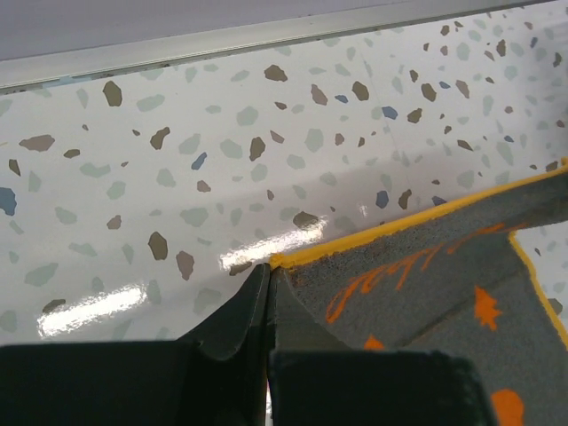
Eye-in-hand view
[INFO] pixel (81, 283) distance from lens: 0.232m
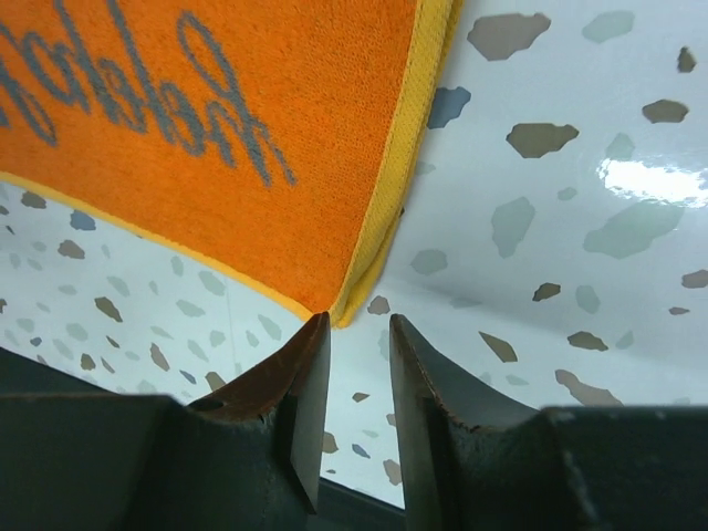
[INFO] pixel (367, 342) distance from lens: 0.194m
